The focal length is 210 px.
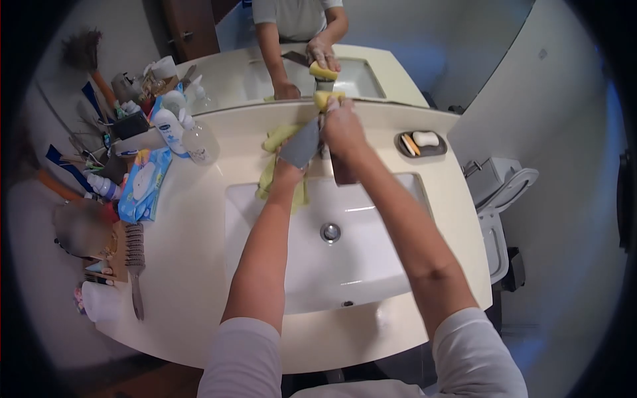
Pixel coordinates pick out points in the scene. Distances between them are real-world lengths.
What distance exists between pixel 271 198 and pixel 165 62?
0.917 m

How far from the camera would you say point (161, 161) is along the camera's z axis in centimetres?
40.1

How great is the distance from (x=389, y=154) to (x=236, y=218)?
440 millimetres

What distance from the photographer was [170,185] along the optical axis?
0.443 metres

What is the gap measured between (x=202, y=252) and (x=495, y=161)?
4.274 feet

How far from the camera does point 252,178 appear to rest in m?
0.491

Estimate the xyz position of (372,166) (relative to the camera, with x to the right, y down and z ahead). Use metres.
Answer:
(0.072, -0.048, 0.280)

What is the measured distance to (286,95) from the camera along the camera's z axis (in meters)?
0.528

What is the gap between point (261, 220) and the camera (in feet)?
1.097

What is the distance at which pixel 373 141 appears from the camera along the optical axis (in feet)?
1.813

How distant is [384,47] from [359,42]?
32.7 cm

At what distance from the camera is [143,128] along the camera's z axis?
0.372 meters

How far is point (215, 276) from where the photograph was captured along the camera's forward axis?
0.370 m

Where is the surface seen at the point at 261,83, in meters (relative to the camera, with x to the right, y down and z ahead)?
(-0.272, -0.528, 0.789)

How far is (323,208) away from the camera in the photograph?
60.1 centimetres

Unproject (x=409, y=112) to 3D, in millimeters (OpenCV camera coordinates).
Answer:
(252, -254, 510)

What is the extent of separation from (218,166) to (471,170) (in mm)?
1114

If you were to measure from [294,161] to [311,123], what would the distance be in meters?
0.082
